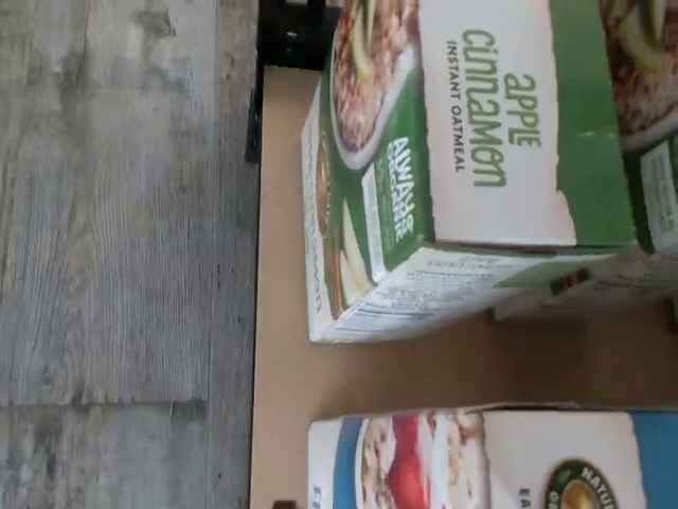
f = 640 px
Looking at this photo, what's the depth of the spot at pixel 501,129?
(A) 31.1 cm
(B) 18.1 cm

(B) 18.1 cm

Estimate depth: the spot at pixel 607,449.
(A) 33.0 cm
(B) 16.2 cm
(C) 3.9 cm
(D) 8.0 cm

(B) 16.2 cm

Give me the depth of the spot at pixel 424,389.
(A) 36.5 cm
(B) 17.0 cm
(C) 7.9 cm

(A) 36.5 cm

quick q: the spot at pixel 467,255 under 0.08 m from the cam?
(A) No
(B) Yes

(A) No

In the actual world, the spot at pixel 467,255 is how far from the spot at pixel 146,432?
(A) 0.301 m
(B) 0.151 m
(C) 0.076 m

(A) 0.301 m

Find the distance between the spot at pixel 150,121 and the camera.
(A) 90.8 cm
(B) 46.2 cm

(B) 46.2 cm

